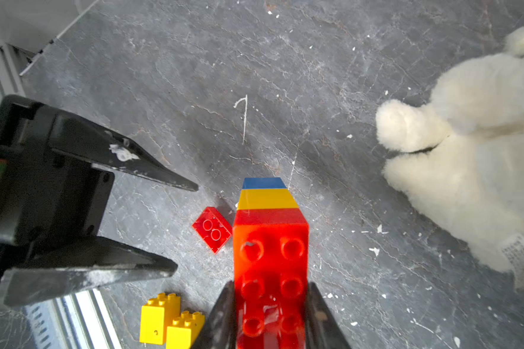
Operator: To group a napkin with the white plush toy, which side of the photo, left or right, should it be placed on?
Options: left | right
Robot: right
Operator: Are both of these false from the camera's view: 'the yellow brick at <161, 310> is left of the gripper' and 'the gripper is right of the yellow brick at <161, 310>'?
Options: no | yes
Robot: no
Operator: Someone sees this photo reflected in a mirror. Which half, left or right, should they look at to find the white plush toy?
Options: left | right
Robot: left
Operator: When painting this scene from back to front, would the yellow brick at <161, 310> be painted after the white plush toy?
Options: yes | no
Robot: no
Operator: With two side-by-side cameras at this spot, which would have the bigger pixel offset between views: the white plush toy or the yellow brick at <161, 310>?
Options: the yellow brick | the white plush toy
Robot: the white plush toy
